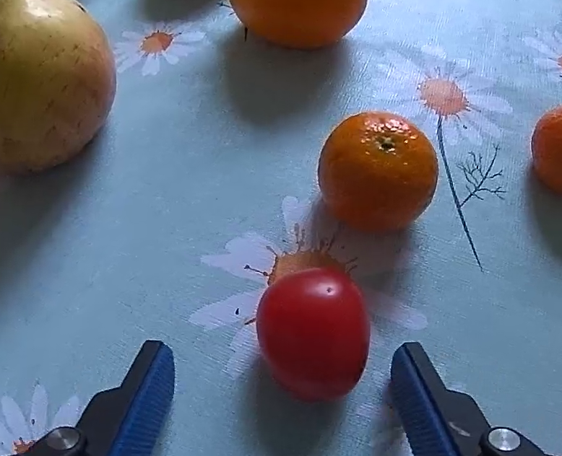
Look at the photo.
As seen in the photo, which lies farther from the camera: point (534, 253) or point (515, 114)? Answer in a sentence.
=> Of point (534, 253) and point (515, 114), the one sitting further away is point (515, 114).
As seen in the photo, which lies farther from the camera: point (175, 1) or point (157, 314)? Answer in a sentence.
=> Of point (175, 1) and point (157, 314), the one sitting further away is point (175, 1).
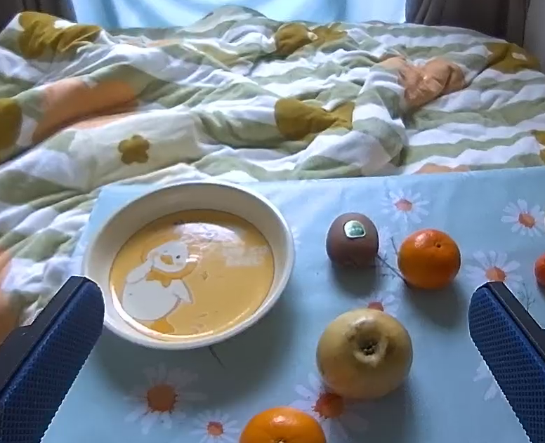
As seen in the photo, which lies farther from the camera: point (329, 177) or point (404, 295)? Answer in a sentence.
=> Of point (329, 177) and point (404, 295), the one sitting further away is point (329, 177).
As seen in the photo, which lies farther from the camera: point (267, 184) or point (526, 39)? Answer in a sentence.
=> Of point (267, 184) and point (526, 39), the one sitting further away is point (526, 39).
